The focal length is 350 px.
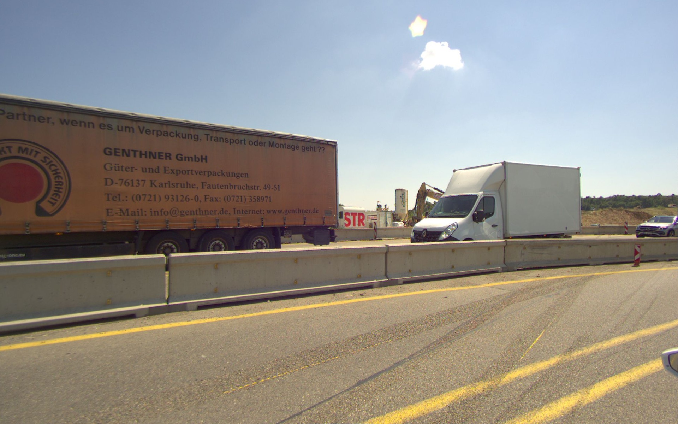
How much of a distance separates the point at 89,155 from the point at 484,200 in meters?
10.8

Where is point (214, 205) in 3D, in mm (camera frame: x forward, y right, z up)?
(10033, -3680, 261)

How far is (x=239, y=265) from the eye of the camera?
555cm

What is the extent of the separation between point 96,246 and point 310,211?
19.8ft

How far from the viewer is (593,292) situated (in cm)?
667

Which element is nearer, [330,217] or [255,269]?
[255,269]

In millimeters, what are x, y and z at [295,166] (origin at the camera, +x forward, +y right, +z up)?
(11589, -1539, 1543)

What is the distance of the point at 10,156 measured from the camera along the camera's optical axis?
7567 millimetres

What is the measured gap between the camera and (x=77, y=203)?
322 inches

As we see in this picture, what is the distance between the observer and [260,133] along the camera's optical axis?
36.1 ft

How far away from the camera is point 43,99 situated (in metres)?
7.87

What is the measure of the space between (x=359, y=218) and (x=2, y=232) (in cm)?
3651

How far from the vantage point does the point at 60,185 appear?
8006 mm

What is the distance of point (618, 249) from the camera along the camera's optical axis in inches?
462

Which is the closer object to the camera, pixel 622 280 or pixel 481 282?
pixel 481 282

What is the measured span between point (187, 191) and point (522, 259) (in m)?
9.42

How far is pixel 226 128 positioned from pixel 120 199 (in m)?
3.38

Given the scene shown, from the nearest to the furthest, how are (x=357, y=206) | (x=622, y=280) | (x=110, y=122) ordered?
(x=622, y=280)
(x=110, y=122)
(x=357, y=206)

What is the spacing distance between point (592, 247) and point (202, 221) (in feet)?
39.5

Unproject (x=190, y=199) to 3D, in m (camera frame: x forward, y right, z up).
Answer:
(9.67, -4.20, 0.41)

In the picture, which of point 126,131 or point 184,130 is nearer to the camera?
point 126,131

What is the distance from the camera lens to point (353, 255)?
6.76m

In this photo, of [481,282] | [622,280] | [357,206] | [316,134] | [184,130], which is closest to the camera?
[481,282]
